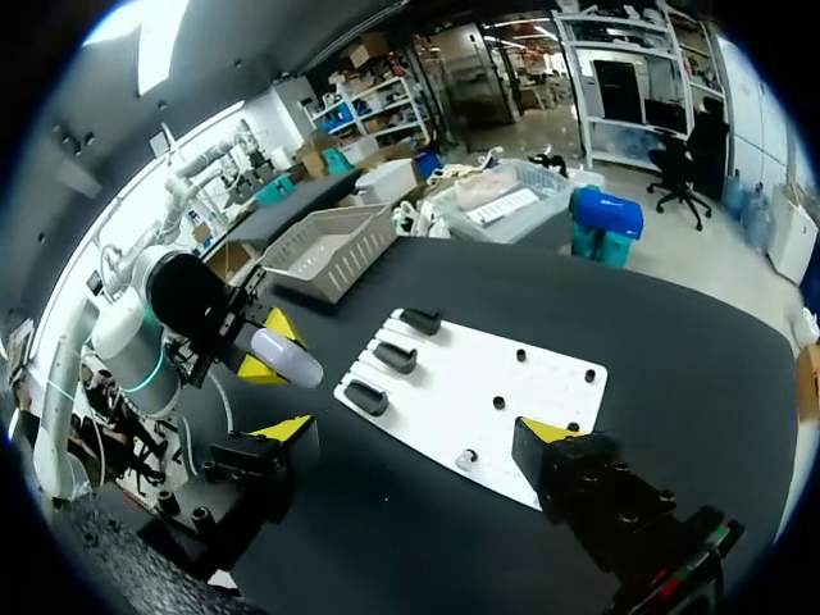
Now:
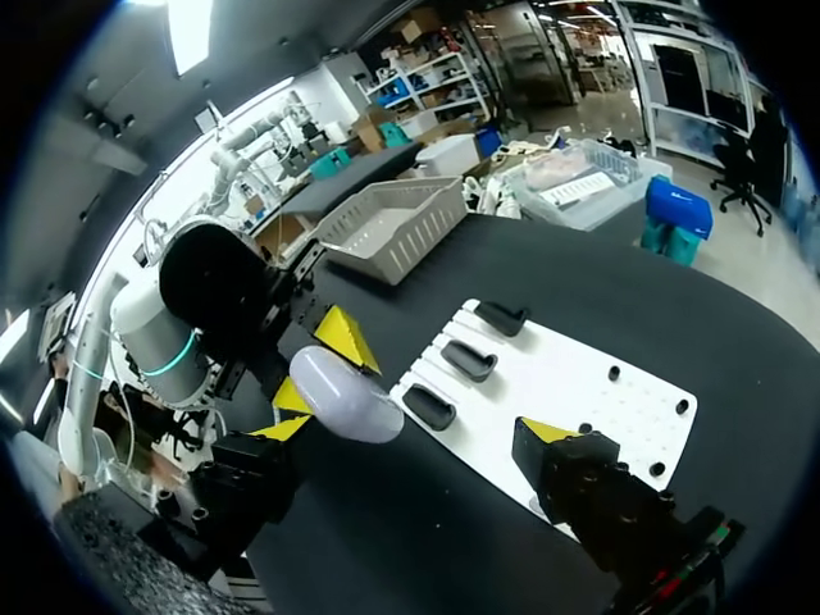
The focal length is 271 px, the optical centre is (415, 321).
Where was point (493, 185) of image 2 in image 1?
[427, 207]
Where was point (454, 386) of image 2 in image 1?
[385, 379]
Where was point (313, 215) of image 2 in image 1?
[258, 244]
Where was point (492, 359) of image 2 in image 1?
[413, 353]
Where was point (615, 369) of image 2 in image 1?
[521, 352]
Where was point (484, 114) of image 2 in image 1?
[424, 137]
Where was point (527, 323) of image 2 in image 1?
[443, 323]
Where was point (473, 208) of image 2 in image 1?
[407, 230]
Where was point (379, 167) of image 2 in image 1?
[321, 194]
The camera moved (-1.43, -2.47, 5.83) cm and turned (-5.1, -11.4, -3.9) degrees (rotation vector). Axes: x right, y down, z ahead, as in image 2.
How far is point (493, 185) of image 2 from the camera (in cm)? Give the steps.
Match in image 1: (427, 207)
Lens distortion: too large to triangulate
Depth ≈ 89.4 cm
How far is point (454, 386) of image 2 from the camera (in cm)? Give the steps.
Match in image 1: (385, 379)
Lens distortion: small
Corrected for the turn = (385, 379) rotated by (5.1, 11.4, 3.9) degrees = (436, 354)
Disparity in y = 354 - 386 = -32 px
Pixels from centre = 354 - 321 = 33 px
Depth = (focal length * move down - pixels from centre * move ahead) / disparity = (271 * (-2.47) - 33 * 5.83) / (-32) = (-669.37 - 192.39) / (-32) = -861.76 / (-32) = 26.9 cm
